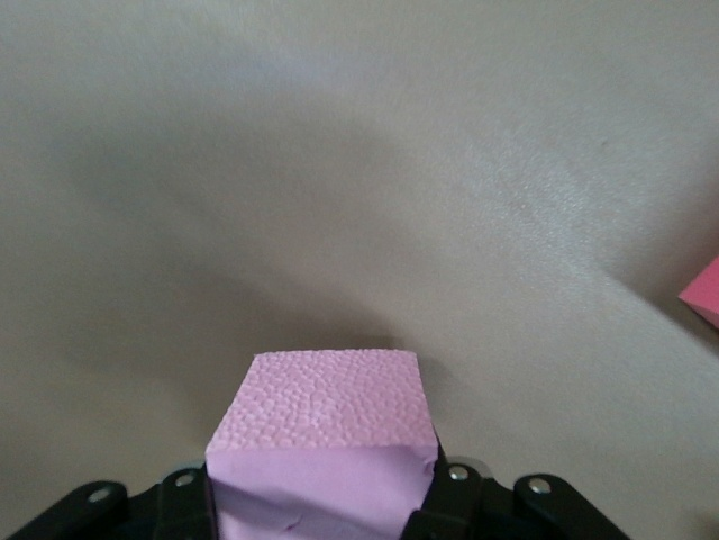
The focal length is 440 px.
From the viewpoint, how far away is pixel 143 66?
6.26 inches

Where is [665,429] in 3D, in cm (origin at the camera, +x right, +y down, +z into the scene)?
(12.7, 6.6, 18.0)

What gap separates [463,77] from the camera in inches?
6.06

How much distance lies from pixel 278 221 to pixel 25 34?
114mm

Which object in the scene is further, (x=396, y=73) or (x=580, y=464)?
(x=580, y=464)

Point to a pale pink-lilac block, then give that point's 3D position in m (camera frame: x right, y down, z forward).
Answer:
(326, 411), at (-0.010, 0.039, 0.123)

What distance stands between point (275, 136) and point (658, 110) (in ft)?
0.453

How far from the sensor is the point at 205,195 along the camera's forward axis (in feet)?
0.553

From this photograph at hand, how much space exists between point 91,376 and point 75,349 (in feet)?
0.045

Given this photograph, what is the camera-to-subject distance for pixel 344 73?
15.6cm

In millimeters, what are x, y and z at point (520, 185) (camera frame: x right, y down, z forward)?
(59, -32, 161)

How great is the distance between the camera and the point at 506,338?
0.573 feet

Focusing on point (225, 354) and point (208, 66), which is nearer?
point (208, 66)

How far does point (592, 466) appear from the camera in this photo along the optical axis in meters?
0.185

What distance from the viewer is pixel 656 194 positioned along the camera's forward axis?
0.521 ft

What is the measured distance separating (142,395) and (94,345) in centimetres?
2.9

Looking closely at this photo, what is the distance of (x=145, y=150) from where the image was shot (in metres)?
0.166
